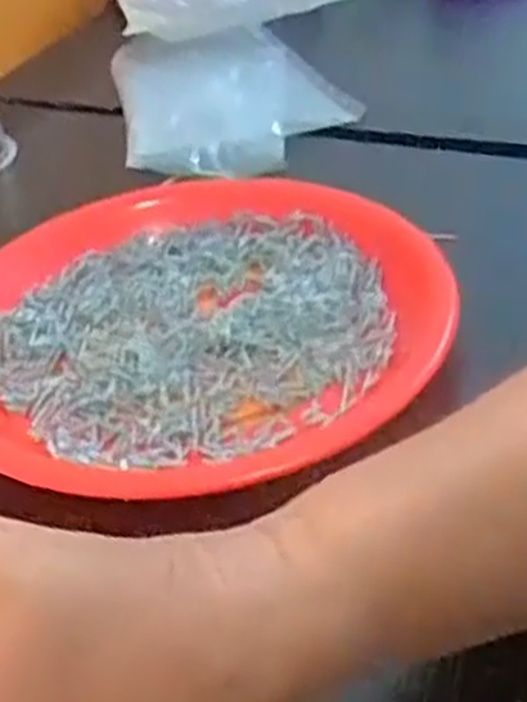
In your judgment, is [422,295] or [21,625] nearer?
[21,625]

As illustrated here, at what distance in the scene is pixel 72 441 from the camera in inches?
16.98

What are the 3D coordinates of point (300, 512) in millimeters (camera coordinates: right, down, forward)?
(9, 40, 260)

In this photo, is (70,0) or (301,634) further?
(70,0)

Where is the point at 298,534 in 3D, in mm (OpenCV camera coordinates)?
(9, 44, 252)

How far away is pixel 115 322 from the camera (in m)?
0.490

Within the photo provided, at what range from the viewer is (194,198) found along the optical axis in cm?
56.3

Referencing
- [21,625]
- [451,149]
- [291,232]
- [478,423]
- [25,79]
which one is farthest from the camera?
[25,79]

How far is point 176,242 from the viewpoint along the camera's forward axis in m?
0.542

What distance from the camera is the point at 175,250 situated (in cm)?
53.9

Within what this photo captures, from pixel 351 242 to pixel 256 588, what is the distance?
1.004 feet

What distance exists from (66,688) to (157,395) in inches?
9.21

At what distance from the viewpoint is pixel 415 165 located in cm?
62.0

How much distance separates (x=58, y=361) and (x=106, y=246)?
0.093m

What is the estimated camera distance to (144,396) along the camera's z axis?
44.7 cm

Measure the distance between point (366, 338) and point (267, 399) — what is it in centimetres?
5.8

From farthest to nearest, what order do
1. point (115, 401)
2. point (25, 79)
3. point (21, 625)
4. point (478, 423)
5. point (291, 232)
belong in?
point (25, 79), point (291, 232), point (115, 401), point (478, 423), point (21, 625)

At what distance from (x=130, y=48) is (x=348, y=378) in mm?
395

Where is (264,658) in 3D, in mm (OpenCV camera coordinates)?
(0, 66, 229)

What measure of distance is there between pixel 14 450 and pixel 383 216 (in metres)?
0.221

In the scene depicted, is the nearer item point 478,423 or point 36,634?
point 36,634

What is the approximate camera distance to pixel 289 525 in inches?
10.05

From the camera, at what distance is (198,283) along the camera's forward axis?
20.10 inches
